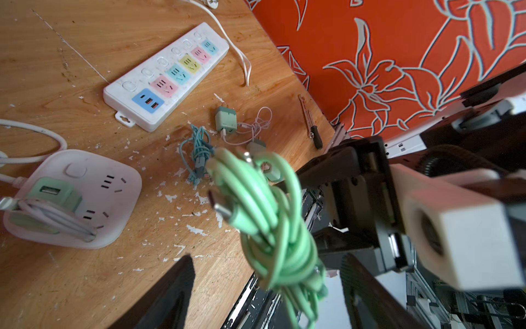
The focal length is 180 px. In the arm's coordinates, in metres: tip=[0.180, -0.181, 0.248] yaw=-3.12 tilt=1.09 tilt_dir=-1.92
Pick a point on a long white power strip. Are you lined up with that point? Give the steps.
Long white power strip: pixel (125, 94)
Spot straight below the gripper: (171, 269)
Offset right in the image ≈ -0.121 m
Offset up in the image ≈ 0.219 m
Image right, in the arm's axes = (cos(yaw), sin(yaw)) = (cos(-3.12), sin(-3.12)) = (-1.000, -0.022)
Image up, in the arm's axes = (-sin(yaw), cos(yaw)) = (0.022, -1.000)
Move = offset right × image right + offset up × image up = -0.121 × (-1.000, -0.022) + 0.219 × (0.022, -1.000) = (0.126, -0.216) m
Target = tip + move = (0.180, -0.181) + (0.126, -0.216) = (0.306, -0.397) m
Length of the move = √(0.126² + (-0.216)²) = 0.250 m
Lined up (within 0.02 m)? 0.250 ≥ 0.02, so no
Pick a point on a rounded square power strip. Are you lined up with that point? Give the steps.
Rounded square power strip: pixel (114, 176)
Spot straight below the gripper: (171, 269)
Offset right in the image ≈ -0.097 m
Offset up in the image ≈ 0.098 m
Image right, in the arm's axes = (cos(yaw), sin(yaw)) = (cos(-3.12), sin(-3.12)) = (-1.000, -0.022)
Image up, in the arm's axes = (-sin(yaw), cos(yaw)) = (0.022, -1.000)
Move = offset right × image right + offset up × image up = -0.097 × (-1.000, -0.022) + 0.098 × (0.022, -1.000) = (0.099, -0.096) m
Target = tip + move = (0.180, -0.181) + (0.099, -0.096) = (0.279, -0.277) m
Length of the move = √(0.099² + (-0.096)²) = 0.138 m
Lined up (within 0.02 m)? 0.138 ≥ 0.02, so no
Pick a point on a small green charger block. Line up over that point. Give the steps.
Small green charger block: pixel (226, 119)
Spot straight below the gripper: (171, 269)
Offset right in the image ≈ 0.044 m
Offset up in the image ≈ 0.255 m
Image right, in the arm's axes = (cos(yaw), sin(yaw)) = (cos(-3.12), sin(-3.12)) = (-1.000, -0.022)
Image up, in the arm's axes = (-sin(yaw), cos(yaw)) = (0.022, -1.000)
Move = offset right × image right + offset up × image up = 0.044 × (-1.000, -0.022) + 0.255 × (0.022, -1.000) = (-0.038, -0.256) m
Target = tip + move = (0.180, -0.181) + (-0.038, -0.256) = (0.142, -0.437) m
Length of the move = √((-0.038)² + (-0.256)²) = 0.259 m
Lined up before moving (within 0.02 m)? 0.259 ≥ 0.02, so no
